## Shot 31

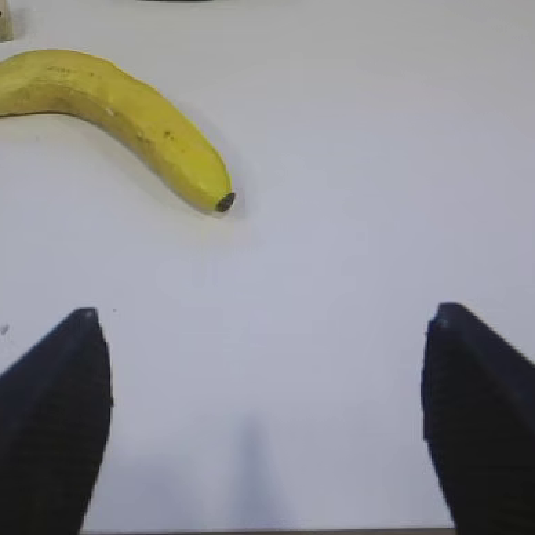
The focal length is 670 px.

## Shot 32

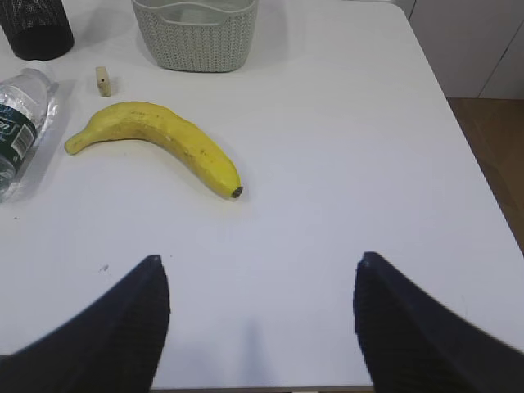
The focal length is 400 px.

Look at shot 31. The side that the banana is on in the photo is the left.
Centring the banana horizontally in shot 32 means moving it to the right.
